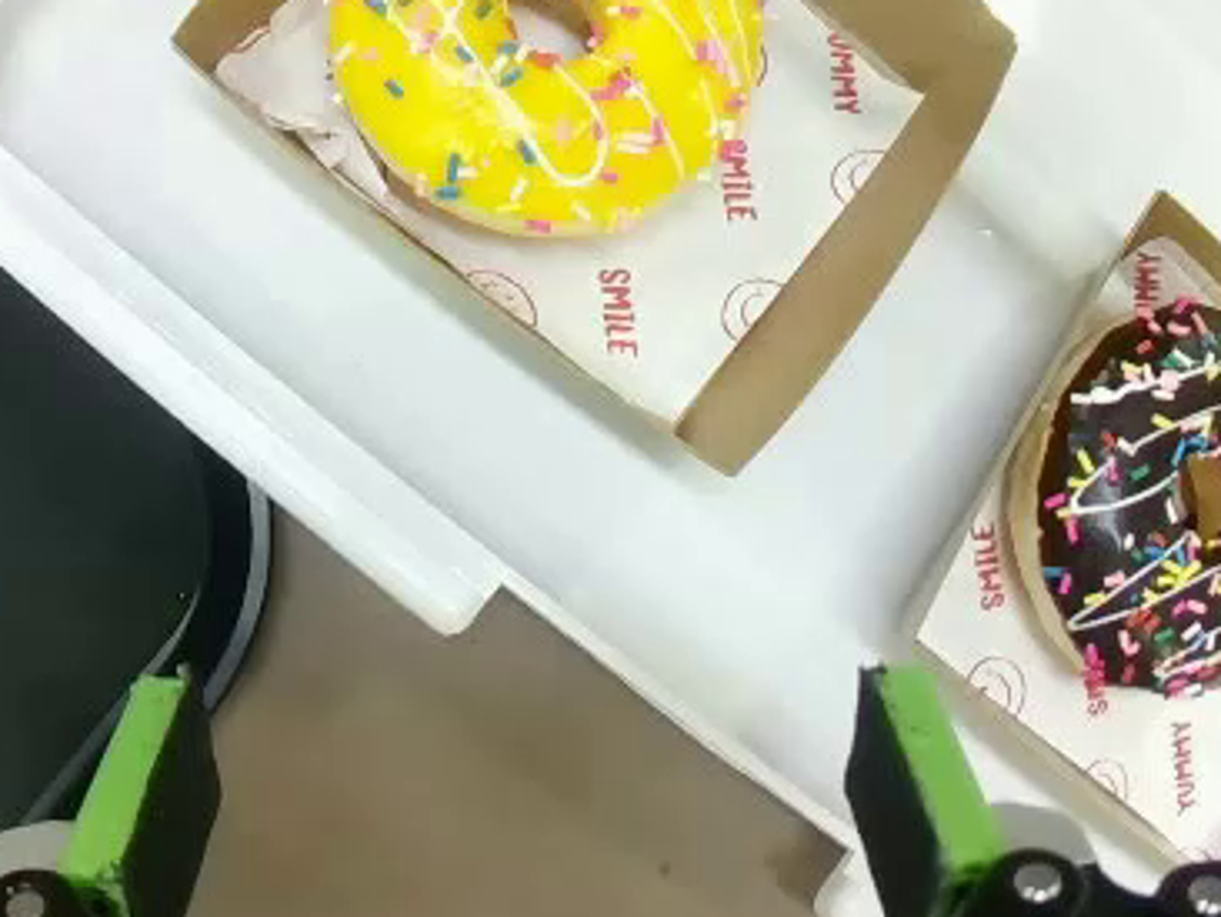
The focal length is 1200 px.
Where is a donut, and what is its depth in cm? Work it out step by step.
Position in the image: (518, 135)
Endpoints: (331, 28), (758, 28)
Apparent span = 758 - 331 = 427 px
True span: about 9.1 cm
Distance from the camera = focal length * true span / apparent span = 1200 * 9.1 / 427 = 25.6 cm
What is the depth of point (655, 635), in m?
0.247
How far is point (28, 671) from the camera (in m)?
0.240
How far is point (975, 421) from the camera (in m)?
0.274
